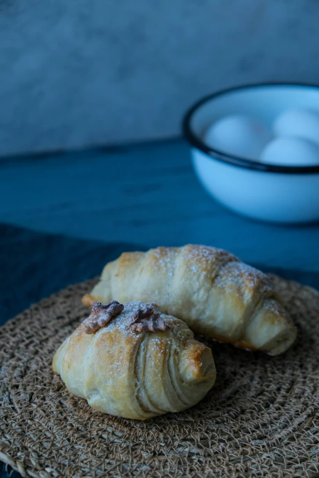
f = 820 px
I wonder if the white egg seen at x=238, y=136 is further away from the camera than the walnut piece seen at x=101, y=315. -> Yes
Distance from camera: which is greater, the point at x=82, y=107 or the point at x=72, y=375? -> point at x=82, y=107
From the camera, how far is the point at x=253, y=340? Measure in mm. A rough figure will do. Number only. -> 443
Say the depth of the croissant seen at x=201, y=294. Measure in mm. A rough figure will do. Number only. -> 441
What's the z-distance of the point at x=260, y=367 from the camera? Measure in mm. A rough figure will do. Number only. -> 448
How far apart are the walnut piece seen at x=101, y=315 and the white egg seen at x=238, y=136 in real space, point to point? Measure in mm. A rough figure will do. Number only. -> 220
